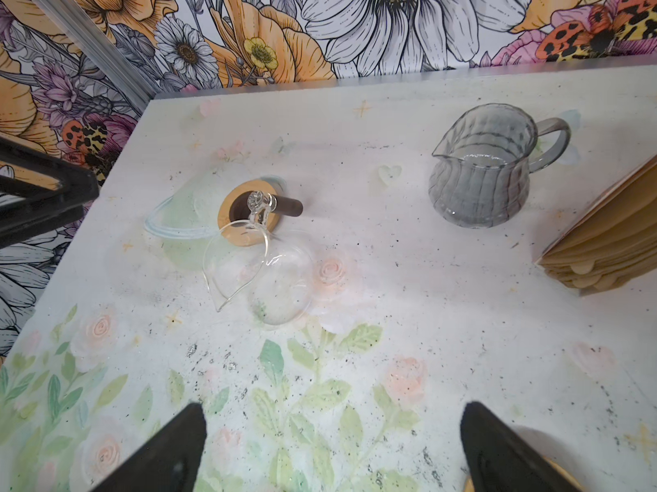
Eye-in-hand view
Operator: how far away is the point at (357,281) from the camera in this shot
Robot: Around 13.8 inches.
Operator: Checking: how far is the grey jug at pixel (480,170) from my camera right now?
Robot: Around 10.5 inches.
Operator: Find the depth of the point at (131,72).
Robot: Around 26.1 inches.
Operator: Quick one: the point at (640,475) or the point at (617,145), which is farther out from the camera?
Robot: The point at (617,145).
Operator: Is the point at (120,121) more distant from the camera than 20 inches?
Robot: Yes.
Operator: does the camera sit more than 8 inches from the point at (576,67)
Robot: Yes.
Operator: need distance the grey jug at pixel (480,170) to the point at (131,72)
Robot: Around 30.7 inches.
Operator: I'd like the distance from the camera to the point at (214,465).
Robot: Around 12.3 inches.
